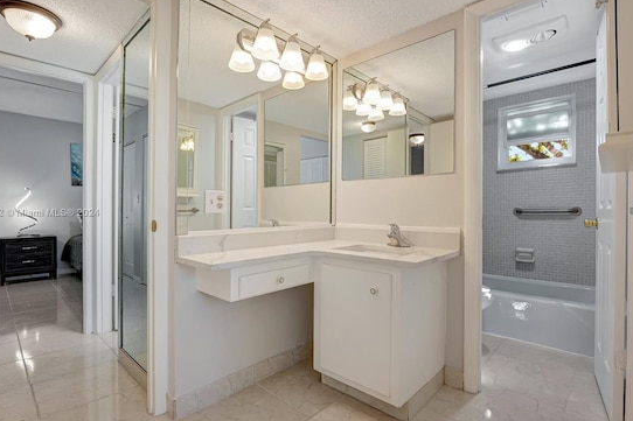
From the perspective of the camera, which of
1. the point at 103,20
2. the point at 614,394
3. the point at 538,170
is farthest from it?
the point at 538,170

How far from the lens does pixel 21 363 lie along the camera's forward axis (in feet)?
7.43

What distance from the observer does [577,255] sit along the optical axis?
10.2ft

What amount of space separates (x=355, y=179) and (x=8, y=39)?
2571 millimetres

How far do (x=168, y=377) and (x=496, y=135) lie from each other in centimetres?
382

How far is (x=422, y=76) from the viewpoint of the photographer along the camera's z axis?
2.17 m

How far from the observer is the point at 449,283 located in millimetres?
1976

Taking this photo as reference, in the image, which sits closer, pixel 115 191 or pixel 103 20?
pixel 103 20

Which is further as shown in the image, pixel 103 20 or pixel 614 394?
pixel 103 20

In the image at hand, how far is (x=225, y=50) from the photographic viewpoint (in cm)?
198

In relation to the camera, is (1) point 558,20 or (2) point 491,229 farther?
(2) point 491,229

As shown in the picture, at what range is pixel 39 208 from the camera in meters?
5.00

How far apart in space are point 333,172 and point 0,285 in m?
4.92

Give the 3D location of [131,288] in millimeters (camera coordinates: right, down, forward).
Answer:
(-1257, 534, 2237)

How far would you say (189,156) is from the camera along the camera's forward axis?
1.81m

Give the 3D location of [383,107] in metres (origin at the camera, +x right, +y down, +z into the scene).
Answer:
(0.49, -0.75, 2.37)

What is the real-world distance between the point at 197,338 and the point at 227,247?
1.67ft

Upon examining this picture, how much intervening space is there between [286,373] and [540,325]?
2.04 m

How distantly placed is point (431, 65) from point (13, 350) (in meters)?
3.62

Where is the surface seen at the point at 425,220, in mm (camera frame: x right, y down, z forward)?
(706, 68, 2078)

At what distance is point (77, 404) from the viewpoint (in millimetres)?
1802

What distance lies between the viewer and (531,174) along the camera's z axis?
133 inches

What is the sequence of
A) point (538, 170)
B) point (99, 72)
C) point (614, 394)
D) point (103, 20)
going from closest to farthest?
point (614, 394), point (103, 20), point (99, 72), point (538, 170)
